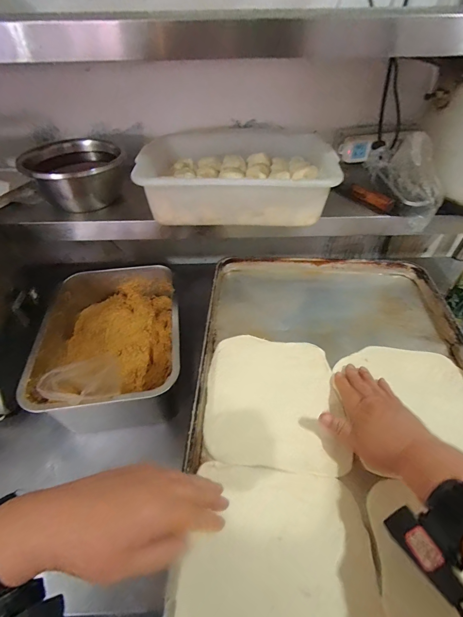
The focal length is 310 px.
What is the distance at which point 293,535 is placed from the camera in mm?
331

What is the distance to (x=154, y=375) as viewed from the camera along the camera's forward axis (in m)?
0.639

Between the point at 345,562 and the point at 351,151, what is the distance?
0.790m

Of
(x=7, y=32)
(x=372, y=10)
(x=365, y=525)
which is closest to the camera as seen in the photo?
(x=365, y=525)

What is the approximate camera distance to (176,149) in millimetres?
671

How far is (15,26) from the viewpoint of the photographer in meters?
0.393

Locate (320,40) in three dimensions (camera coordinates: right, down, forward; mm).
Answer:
(177, -536, 624)

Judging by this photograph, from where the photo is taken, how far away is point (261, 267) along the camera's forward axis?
0.638 meters

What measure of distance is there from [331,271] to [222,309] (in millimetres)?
235

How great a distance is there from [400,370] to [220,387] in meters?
0.275

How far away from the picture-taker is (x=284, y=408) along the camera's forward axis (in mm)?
432

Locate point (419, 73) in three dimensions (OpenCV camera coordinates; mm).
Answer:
(413, -516, 684)

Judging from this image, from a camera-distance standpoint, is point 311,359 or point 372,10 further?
point 372,10

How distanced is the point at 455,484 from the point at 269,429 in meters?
0.204

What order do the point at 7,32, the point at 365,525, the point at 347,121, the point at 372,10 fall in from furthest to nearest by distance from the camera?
the point at 347,121
the point at 372,10
the point at 7,32
the point at 365,525

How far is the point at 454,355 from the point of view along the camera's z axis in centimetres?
48.5

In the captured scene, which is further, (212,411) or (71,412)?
(71,412)

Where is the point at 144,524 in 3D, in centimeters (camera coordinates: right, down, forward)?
(-6.5, 16.0, 23.1)

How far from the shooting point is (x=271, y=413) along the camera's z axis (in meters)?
0.429

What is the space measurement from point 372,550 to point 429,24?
2.830 feet

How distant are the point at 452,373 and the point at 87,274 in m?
0.731

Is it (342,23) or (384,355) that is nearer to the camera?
(384,355)

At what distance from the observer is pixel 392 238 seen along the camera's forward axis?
1002mm
